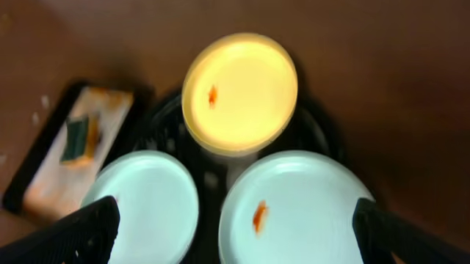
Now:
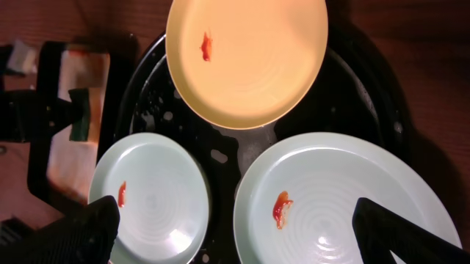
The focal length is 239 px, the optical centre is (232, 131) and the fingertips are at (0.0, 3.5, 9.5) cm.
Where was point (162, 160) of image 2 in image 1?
[160, 177]
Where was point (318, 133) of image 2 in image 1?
[293, 152]
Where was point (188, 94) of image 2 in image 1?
[193, 124]
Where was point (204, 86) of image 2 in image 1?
[206, 120]
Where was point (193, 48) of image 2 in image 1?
[202, 93]
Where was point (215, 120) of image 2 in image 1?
[212, 144]
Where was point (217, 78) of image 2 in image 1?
[218, 115]
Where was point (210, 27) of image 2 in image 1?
[218, 82]
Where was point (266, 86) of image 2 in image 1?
[254, 124]
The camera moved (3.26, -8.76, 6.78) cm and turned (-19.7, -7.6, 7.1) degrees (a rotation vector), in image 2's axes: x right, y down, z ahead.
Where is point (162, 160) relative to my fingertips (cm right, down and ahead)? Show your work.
In image 1: (160, 177)
Lens distortion: small
Corrected for the turn = (160, 177) rotated by (19.7, 7.6, -7.1) degrees = (195, 100)
Parallax in y = 100 - 160 = -60 px
Pixels from centre = 100 - 131 = -31 px
Depth = (focal length × move down - pixels from centre × move ahead) / parallax = (239 × (-8.76) - (-31) × 6.78) / (-60) = (-2093.64 - (-210.18)) / (-60) = -1883.46 / (-60) = 31.4 cm
Right of the camera = (x - centre x) × depth / focal length = (162 - 232) × 31.4 / 239 = -9.2 cm
Down from the camera = (y - centre y) × depth / focal length = (160 - 131) × 31.4 / 239 = 3.8 cm
From the fingertips = (right, down, depth) - fingertips = (-9.2, 3.8, 31.4) - (0.0, 3.5, 9.5) = (-9.2, 0.3, 21.9) cm
Would closing now pinch that exact spot? no
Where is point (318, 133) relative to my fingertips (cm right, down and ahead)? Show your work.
In image 1: (293, 152)
Lens distortion: small
Corrected for the turn = (293, 152) rotated by (19.7, 7.6, -7.1) degrees = (328, 57)
Parallax in y = 57 - 133 = -76 px
Pixels from centre = 57 - 131 = -74 px
Depth = (focal length × move down - pixels from centre × move ahead) / parallax = (239 × (-8.76) - (-74) × 6.78) / (-76) = (-2093.64 - (-501.72)) / (-76) = -1591.92 / (-76) = 20.9 cm
Right of the camera = (x - centre x) × depth / focal length = (318 - 232) × 20.9 / 239 = 7.5 cm
Down from the camera = (y - centre y) × depth / focal length = (133 - 131) × 20.9 / 239 = 0.2 cm
From the fingertips = (right, down, depth) - fingertips = (7.5, 0.2, 20.9) - (0.0, 3.5, 9.5) = (7.5, -3.3, 11.4) cm
Would closing now pinch that exact spot? no
